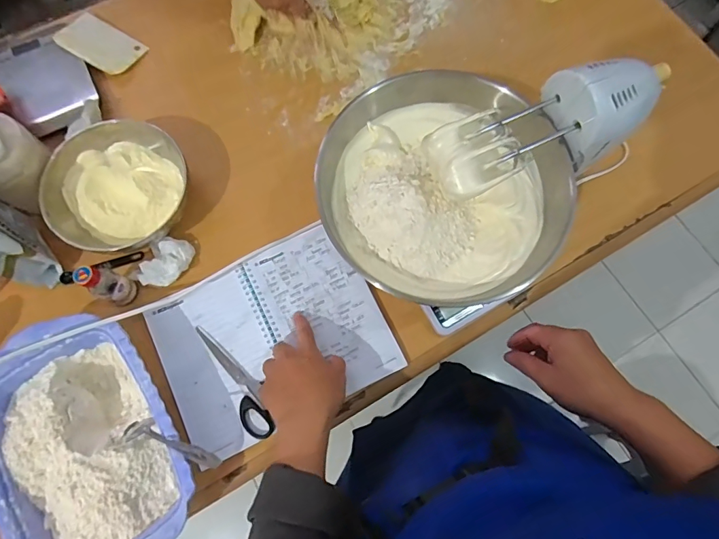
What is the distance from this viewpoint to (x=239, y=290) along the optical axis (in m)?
0.55

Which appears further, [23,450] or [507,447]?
[23,450]

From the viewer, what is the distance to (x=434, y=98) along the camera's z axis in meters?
0.52

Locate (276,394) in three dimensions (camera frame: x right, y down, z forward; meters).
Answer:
(-0.085, 0.128, 0.444)

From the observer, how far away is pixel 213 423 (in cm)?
50.3

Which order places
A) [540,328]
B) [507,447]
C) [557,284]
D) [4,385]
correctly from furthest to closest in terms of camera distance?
[557,284]
[4,385]
[540,328]
[507,447]

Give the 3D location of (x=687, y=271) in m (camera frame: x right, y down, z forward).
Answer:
(1.032, 0.005, 1.359)

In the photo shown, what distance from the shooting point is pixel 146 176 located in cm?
55.5

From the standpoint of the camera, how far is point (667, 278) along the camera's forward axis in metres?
1.39

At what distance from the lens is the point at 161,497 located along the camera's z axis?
45.4 cm

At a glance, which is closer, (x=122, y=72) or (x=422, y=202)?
(x=422, y=202)

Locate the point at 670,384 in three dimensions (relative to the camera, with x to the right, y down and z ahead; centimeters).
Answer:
(92.9, 34.4, 129.1)

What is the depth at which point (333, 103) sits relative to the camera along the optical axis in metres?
0.63

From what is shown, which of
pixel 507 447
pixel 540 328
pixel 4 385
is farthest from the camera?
pixel 4 385

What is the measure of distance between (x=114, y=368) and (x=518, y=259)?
486 millimetres

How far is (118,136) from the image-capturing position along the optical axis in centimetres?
57.9

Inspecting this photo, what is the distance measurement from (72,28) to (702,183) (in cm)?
93.5

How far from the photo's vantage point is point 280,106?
0.63 meters

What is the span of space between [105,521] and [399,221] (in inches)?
16.50

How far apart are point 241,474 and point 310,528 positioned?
0.623ft

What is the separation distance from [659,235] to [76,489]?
159.4 cm

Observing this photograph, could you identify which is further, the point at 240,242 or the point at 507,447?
the point at 240,242

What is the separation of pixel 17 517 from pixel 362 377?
371 millimetres
